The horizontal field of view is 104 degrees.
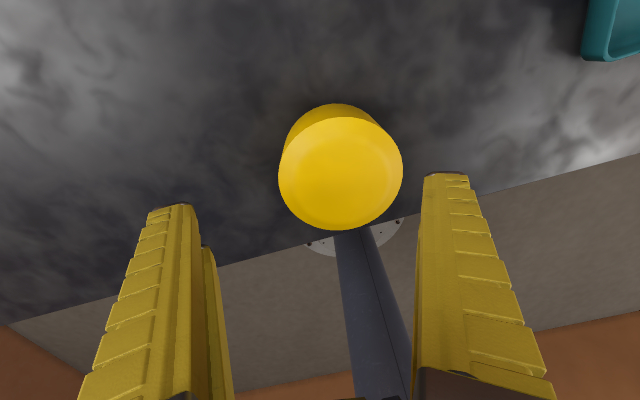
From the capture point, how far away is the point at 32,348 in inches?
61.49

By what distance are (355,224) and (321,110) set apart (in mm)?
96

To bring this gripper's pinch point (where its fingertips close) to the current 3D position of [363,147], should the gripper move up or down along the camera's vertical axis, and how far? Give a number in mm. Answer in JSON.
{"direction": "up", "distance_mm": 47}

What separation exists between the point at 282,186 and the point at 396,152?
0.088m

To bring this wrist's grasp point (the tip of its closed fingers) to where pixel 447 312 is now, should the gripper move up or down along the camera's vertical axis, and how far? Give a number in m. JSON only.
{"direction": "down", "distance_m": 0.018}

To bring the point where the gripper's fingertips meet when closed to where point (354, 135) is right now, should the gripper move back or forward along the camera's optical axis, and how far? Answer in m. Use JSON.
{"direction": "forward", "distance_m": 0.025}

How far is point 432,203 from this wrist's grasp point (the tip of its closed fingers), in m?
0.066

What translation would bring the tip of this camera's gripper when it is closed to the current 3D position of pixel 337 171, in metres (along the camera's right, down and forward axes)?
(0.017, -0.031, 0.035)

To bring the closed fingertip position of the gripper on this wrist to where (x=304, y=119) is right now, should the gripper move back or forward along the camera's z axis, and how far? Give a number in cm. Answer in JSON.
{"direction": "forward", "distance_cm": 5.3}

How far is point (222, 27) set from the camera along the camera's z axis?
18.8cm

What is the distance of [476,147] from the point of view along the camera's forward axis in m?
0.244

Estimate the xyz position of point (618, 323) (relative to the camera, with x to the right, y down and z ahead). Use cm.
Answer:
(194.9, 80.6, 164.9)

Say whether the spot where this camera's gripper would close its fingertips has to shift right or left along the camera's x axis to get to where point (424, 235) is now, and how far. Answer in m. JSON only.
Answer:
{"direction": "right", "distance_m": 0.043}

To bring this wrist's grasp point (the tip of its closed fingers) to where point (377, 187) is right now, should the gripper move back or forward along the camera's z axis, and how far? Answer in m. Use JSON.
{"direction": "forward", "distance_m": 0.044}

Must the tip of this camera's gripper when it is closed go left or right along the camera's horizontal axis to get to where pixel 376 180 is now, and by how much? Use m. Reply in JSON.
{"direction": "right", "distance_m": 0.047}

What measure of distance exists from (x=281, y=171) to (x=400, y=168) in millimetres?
89

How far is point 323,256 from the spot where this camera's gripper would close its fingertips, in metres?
1.200

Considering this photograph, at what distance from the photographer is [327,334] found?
1.663 metres

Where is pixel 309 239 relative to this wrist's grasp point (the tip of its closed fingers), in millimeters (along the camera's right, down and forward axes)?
(-7, 35, 147)

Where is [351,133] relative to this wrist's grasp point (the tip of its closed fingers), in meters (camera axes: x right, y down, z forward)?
(0.026, -0.056, 0.025)
